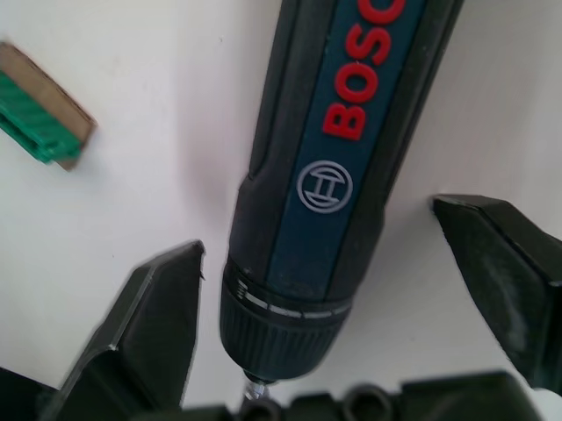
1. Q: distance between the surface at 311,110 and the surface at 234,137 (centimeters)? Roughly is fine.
4cm.
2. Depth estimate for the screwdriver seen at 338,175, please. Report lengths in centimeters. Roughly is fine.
7cm.
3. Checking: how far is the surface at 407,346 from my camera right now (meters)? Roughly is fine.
0.10m.
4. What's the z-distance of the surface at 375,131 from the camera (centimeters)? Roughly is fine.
7cm.
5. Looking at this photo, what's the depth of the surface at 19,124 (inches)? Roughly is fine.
4in.
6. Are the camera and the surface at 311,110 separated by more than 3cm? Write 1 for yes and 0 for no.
1
